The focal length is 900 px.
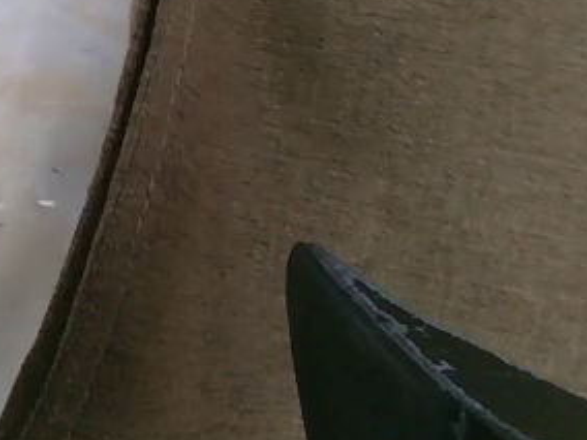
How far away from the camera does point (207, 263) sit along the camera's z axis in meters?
0.184

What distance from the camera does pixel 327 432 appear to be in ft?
0.413

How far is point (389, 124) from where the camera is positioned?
196 millimetres

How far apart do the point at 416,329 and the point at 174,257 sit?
0.077 meters

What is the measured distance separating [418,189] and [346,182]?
0.61 inches

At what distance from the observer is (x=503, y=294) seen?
0.204 metres

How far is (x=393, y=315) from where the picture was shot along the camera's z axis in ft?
0.384

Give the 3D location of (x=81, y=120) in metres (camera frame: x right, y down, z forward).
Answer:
(-0.045, -0.021, 0.187)

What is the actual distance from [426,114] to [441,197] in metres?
0.018

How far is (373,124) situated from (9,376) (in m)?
0.094

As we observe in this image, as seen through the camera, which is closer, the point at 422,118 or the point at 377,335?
the point at 377,335

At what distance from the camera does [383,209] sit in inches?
7.75

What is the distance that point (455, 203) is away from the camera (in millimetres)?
200

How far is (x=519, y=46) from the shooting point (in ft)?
0.662

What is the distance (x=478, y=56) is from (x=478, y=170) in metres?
0.024

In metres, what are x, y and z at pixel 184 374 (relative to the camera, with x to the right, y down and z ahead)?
(-0.022, 0.031, 0.181)

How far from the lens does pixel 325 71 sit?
0.192 meters

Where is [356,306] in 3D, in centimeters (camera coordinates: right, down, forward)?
(0.7, 1.1, 11.8)

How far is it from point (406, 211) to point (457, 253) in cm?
1.4
